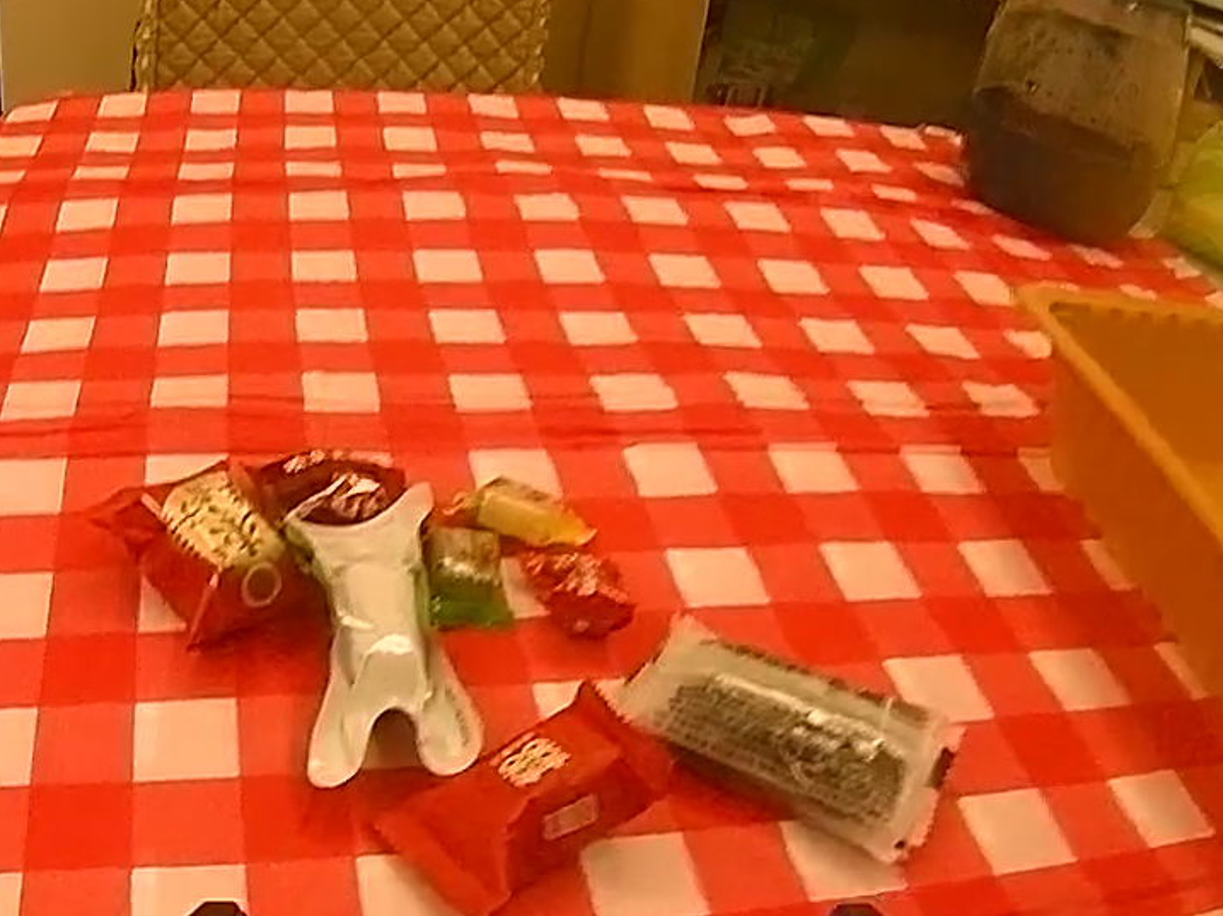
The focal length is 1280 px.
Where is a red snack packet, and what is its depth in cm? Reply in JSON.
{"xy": [493, 828], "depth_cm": 28.8}
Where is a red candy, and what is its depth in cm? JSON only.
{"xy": [579, 589], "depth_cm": 36.4}
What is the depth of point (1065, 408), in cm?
45.0
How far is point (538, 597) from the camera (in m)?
0.373
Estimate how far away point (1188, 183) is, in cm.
70.5
